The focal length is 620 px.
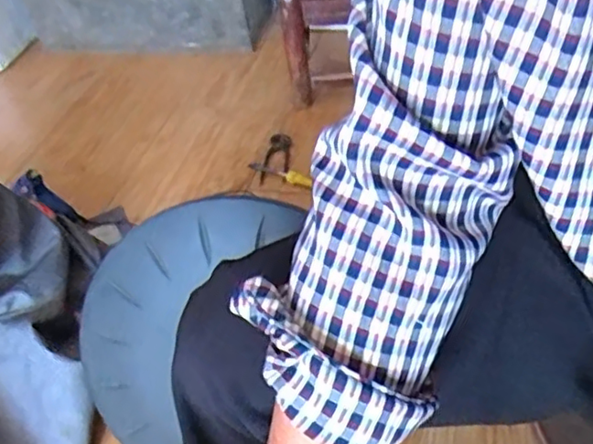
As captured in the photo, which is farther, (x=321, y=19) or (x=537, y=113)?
(x=321, y=19)

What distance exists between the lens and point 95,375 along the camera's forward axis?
2.733 ft

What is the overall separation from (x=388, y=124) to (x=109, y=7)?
1593 mm

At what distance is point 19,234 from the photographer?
1114 mm

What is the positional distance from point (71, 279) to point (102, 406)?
0.975ft

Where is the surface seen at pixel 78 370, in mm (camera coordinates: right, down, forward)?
(-329, 224, 930)

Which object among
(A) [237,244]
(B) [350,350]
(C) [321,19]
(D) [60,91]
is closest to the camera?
(B) [350,350]

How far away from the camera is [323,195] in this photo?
36.8cm

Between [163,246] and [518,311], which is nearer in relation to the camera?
[518,311]

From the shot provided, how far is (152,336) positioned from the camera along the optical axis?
75.8 centimetres

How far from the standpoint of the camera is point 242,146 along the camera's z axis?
141.7cm

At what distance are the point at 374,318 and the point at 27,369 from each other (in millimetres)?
776

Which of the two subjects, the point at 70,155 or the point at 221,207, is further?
the point at 70,155

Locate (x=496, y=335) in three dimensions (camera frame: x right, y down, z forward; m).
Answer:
(0.141, 0.081, 0.437)

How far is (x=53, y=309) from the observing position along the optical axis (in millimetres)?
1019

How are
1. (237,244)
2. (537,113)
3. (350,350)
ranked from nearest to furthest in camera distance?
1. (537,113)
2. (350,350)
3. (237,244)

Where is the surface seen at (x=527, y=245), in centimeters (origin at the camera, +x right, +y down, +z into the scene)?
(16.0, 1.6, 42.8)

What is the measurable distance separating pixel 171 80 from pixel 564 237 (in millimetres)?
1493

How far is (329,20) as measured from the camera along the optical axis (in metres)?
1.392

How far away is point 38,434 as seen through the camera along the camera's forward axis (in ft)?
2.938

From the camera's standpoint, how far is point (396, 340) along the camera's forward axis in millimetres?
349

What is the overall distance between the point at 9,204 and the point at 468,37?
3.211ft

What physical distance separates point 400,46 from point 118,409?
680 millimetres
